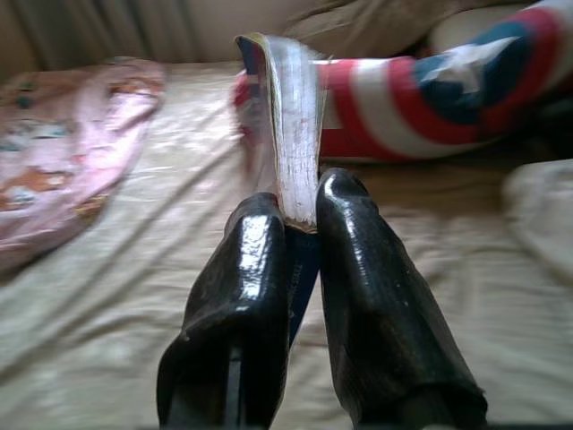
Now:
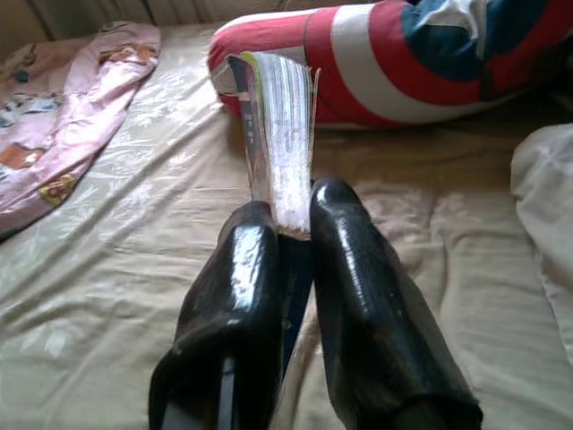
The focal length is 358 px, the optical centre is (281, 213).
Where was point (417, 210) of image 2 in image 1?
[433, 230]
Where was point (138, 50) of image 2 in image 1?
[148, 84]
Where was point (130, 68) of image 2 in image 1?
[144, 100]
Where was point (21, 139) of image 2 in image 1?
[36, 163]
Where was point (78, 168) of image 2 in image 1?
[109, 191]
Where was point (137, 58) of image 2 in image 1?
[148, 91]
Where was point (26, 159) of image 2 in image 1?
[49, 182]
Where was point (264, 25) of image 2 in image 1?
hidden
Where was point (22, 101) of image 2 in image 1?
[31, 127]
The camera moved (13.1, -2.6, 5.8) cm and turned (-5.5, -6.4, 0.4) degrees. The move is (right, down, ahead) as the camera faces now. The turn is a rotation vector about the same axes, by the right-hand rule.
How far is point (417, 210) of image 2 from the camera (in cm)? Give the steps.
Match in image 1: (433, 230)
Lens distortion: small
With the camera's turn undone = (433, 230) rotated by (5.5, 6.4, -0.4) degrees = (483, 194)
Shift in x = 483 - 417 = 66 px
Pixels from centre = 483 - 281 = 202 px
Depth = (focal length * move right - pixels from centre * move ahead) / shift = (358 * 13.1 - 202 * 5.8) / 66 = (4689.8 - 1171.6) / 66 = 3518.2 / 66 = 53.3 cm
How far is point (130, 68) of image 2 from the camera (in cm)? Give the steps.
Match in image 1: (144, 100)
Lens distortion: small
With the camera's turn undone = (144, 100) rotated by (5.5, 6.4, -0.4) degrees = (183, 67)
Shift in x = 183 - 130 = 53 px
Pixels from centre = 183 - 281 = -98 px
Depth = (focal length * move right - pixels from centre * move ahead) / shift = (358 * 13.1 - (-98) * 5.8) / 53 = (4689.8 - (-568.4)) / 53 = 5258.2 / 53 = 99.2 cm
